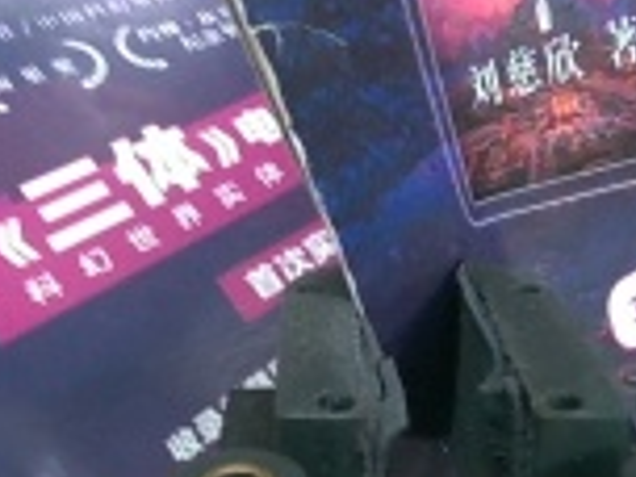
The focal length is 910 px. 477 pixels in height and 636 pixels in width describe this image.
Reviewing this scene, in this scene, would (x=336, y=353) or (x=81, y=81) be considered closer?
(x=336, y=353)

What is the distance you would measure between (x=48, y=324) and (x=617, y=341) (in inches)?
3.41

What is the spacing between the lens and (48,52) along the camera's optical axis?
18.2 centimetres

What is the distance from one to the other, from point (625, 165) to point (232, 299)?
0.221ft

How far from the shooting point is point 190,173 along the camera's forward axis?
0.558 feet

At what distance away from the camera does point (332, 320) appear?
96 millimetres

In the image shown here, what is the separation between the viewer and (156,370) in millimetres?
142

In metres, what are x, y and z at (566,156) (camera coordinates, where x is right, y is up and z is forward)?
(0.032, 0.010, 0.116)

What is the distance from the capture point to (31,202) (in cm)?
15.8

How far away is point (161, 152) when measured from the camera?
0.172m

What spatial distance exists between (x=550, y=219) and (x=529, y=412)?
0.045 metres

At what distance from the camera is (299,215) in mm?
169

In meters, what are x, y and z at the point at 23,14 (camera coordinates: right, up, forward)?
(-0.060, 0.045, 0.186)

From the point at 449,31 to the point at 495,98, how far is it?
11 mm

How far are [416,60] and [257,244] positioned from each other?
7.0 centimetres

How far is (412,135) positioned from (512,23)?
1.9 cm

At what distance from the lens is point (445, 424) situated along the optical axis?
11.2 centimetres

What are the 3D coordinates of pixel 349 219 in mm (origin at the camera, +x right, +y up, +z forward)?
(3, 2, 99)

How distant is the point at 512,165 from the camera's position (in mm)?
111
